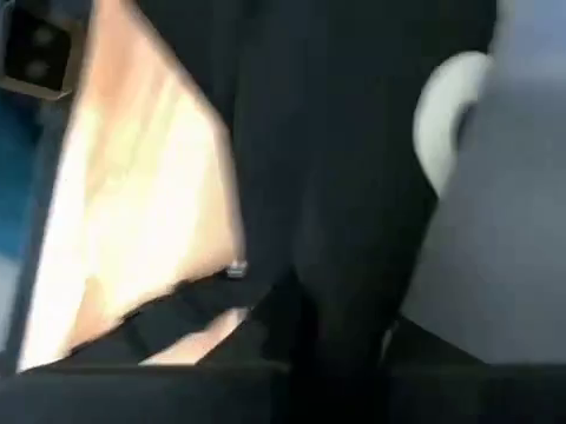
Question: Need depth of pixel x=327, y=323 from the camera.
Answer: It's roughly 9 cm from the lens.

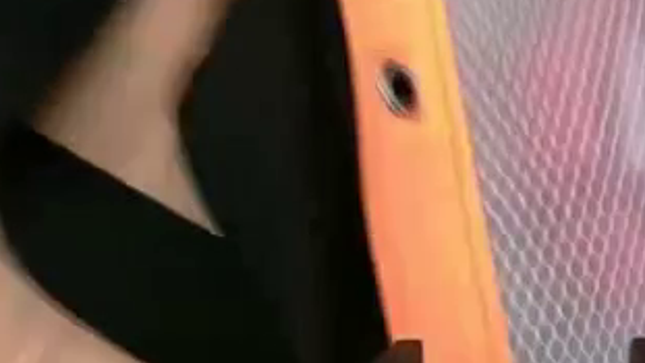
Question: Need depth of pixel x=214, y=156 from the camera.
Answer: It's roughly 22 cm from the lens.

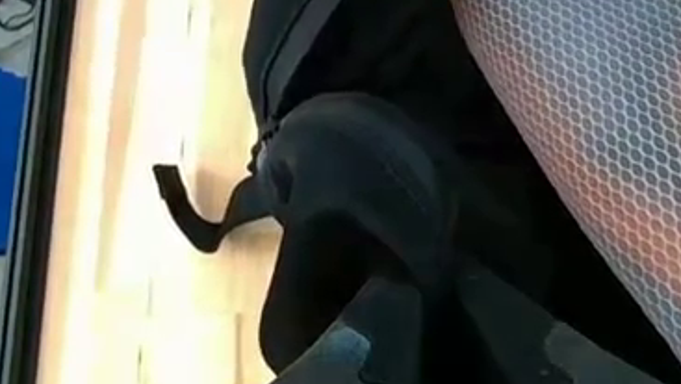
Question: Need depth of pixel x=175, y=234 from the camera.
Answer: It's roughly 39 cm from the lens.

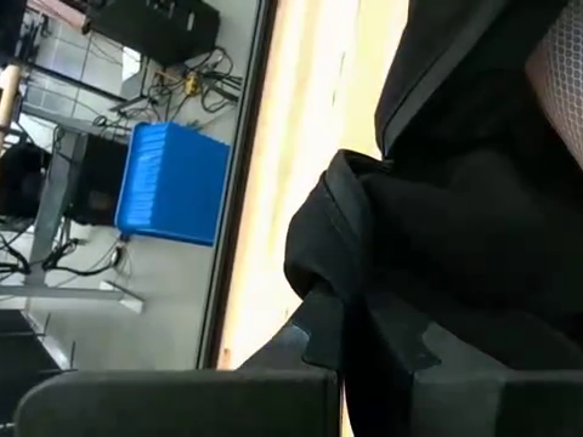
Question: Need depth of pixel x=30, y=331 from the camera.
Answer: It's roughly 378 cm from the lens.

